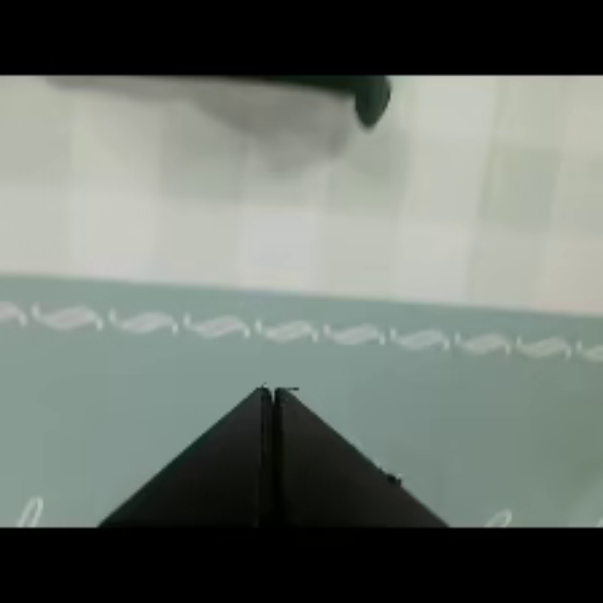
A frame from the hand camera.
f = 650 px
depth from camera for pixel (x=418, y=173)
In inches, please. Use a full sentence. The distance between the camera and pixel (x=418, y=173) comes out to 12.6 inches.
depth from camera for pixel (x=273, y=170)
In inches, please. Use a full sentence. The distance between the camera and pixel (x=273, y=170) comes out to 12.2 inches.
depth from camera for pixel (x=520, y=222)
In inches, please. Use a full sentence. The distance between the camera and pixel (x=520, y=222) comes out to 13.1 inches.
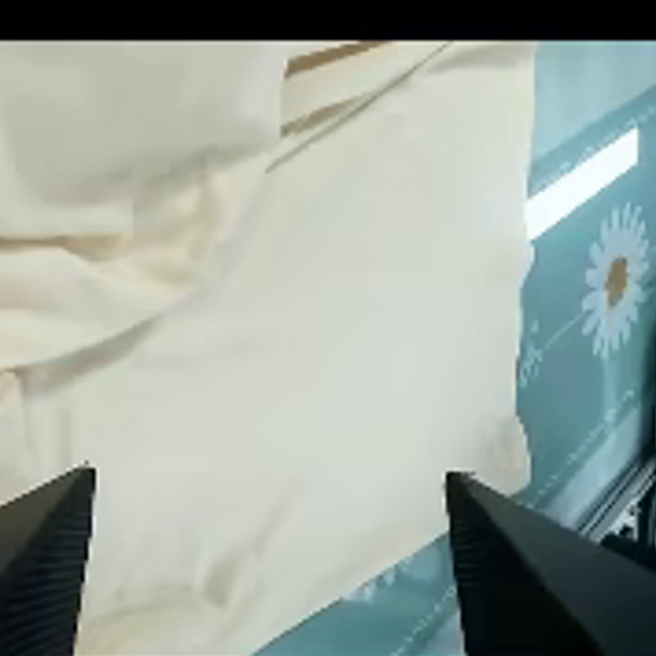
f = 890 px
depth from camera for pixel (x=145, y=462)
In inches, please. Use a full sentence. The distance between the camera and pixel (x=145, y=462) comes out to 14.3 inches.
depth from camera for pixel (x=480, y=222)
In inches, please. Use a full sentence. The distance between the camera and pixel (x=480, y=222) comes out to 20.8 inches.
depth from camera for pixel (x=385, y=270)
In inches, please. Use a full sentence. The distance between the camera and pixel (x=385, y=270) comes out to 18.3 inches.
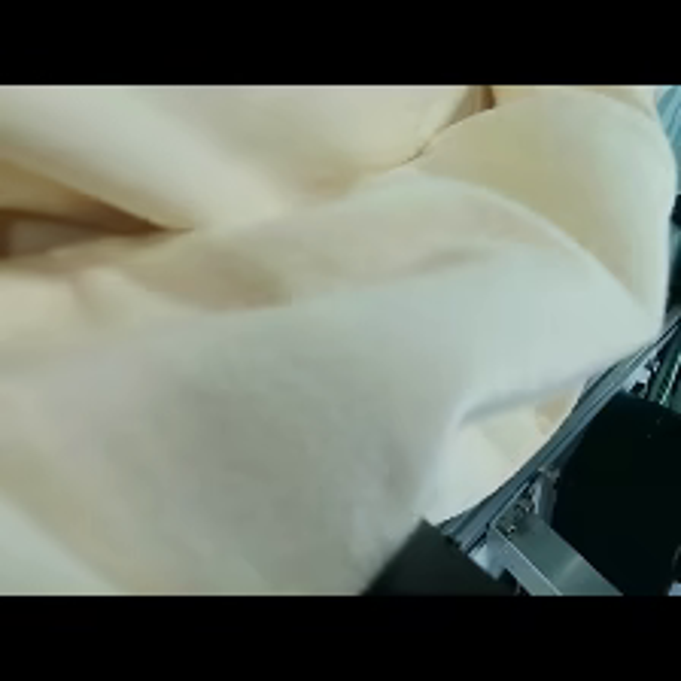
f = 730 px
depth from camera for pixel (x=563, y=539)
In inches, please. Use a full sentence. The distance between the camera and pixel (x=563, y=539) comes out to 15.6 inches.
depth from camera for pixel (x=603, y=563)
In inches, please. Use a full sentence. The distance between the camera and pixel (x=603, y=563) comes out to 15.4 inches.
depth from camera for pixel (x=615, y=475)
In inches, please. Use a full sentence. The distance between the camera and pixel (x=615, y=475) comes out to 16.3 inches.
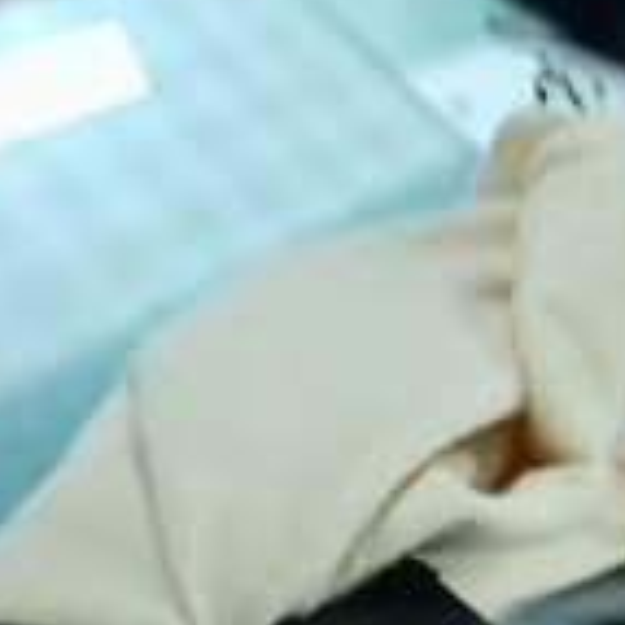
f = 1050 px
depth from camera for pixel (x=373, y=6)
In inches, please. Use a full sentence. The distance between the camera and pixel (x=373, y=6) comes out to 42.3 inches.
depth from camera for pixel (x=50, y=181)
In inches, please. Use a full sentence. The distance between the camera and pixel (x=50, y=181) comes out to 31.8 inches.
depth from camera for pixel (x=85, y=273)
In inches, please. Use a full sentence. The distance between the camera and pixel (x=85, y=273) comes out to 30.4 inches.
